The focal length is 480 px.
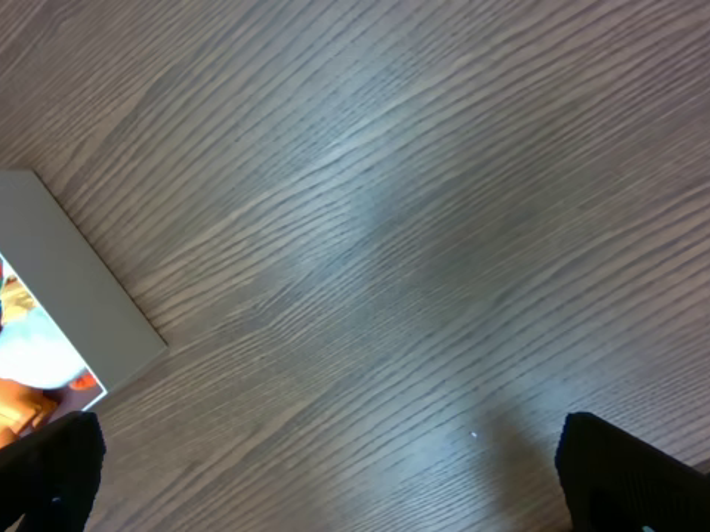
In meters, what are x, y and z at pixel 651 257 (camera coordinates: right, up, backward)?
(0.214, 0.006, -0.361)

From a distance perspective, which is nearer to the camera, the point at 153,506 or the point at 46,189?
the point at 46,189

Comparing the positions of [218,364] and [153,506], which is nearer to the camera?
[218,364]

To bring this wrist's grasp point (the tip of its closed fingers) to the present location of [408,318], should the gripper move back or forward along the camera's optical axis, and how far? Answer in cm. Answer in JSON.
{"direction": "forward", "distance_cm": 29.1}

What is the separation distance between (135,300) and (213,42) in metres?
0.22

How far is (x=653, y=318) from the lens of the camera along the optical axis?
37.0 centimetres

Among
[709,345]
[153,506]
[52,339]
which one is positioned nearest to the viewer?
[52,339]

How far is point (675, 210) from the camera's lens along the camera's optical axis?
0.35m

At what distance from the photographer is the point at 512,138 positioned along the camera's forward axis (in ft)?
1.16

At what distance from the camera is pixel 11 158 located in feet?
1.27

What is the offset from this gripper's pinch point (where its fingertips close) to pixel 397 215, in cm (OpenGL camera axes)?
(3.8, 7.3, -27.6)

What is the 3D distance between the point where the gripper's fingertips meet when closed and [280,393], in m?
0.33

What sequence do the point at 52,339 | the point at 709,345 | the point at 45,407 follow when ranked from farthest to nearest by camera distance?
the point at 45,407 > the point at 709,345 > the point at 52,339

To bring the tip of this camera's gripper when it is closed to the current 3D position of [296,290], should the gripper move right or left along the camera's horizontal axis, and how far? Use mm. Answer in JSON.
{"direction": "left", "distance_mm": 41}

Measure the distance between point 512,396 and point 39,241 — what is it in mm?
386

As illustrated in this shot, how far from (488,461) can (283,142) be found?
0.31 metres

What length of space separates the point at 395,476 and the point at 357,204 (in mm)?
234

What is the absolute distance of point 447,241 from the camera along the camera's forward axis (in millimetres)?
371

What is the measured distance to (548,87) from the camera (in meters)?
0.34

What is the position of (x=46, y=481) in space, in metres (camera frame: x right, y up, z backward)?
(-0.051, -0.035, -0.075)

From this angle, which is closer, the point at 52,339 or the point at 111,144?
the point at 52,339

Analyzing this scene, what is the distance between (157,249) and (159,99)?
0.12 m

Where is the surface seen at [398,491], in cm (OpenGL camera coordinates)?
(3.7, -19.4, -41.6)

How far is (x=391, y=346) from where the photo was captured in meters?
0.39

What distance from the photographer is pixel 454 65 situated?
13.64 inches

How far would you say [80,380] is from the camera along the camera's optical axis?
0.37m

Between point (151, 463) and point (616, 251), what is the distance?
0.43 metres
